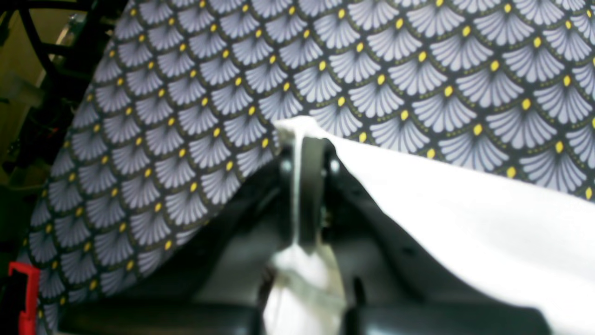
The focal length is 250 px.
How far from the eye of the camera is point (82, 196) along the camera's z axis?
18.6 centimetres

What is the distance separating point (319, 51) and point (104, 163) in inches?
7.02

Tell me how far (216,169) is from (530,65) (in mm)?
196

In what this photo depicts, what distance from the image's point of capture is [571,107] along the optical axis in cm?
13.2

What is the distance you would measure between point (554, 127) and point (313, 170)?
13.6cm

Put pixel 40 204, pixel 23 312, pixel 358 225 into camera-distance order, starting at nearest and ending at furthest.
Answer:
1. pixel 358 225
2. pixel 23 312
3. pixel 40 204

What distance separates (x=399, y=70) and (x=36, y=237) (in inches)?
11.23

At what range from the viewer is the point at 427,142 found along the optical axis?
14.5cm

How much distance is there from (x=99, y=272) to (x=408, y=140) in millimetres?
219

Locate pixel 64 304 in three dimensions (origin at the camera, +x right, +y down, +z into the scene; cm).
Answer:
(-16.3, 9.2, 16.9)

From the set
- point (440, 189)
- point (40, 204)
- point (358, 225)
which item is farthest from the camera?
point (40, 204)

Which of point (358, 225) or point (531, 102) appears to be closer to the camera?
point (358, 225)

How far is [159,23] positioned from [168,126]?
0.098 metres

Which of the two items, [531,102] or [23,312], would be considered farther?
[23,312]

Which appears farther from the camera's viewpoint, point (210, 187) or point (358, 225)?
point (210, 187)

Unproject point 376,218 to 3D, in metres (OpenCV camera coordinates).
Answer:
(0.022, 0.014, 0.074)

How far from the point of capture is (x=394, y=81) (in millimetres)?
155

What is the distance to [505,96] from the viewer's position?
0.460 ft

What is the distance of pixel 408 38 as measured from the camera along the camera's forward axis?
15.9cm

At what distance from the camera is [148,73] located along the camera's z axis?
0.200m

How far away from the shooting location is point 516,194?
121 millimetres

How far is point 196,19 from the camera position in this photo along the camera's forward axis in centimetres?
20.3

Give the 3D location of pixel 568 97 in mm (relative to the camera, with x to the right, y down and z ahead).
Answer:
(143, -39, 133)
